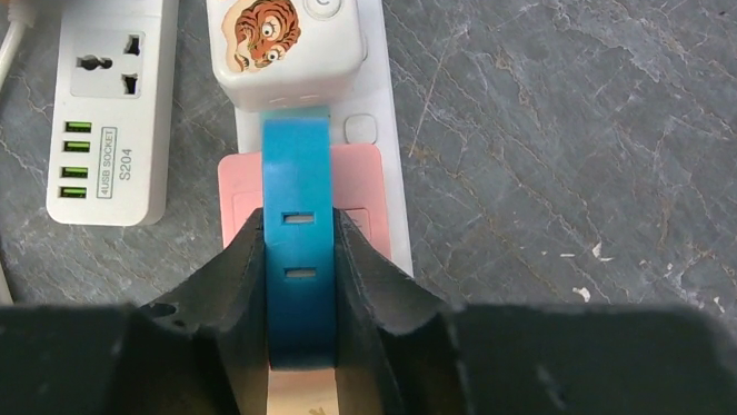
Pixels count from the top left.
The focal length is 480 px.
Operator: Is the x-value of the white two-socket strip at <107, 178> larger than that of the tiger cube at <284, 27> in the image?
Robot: no
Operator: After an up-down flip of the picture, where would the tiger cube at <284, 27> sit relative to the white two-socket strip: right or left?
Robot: right
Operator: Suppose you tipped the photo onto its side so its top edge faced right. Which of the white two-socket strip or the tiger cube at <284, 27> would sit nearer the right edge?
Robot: the tiger cube
